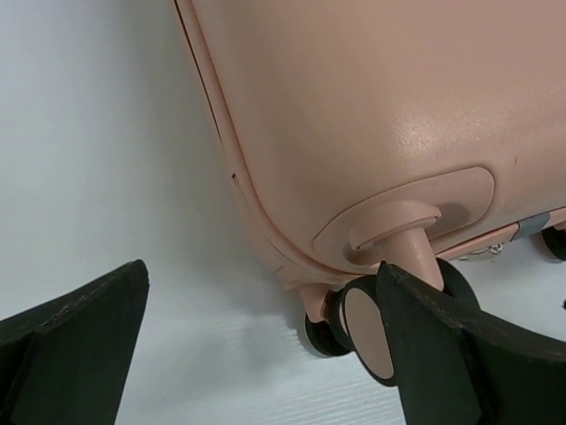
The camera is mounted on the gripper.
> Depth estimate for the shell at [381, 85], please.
19.2 cm
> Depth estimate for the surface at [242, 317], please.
36.4 cm
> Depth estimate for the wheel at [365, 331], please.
21.4 cm
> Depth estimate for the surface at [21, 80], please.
39.3 cm
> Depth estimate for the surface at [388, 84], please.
19.2 cm
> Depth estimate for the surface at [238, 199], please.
29.0 cm
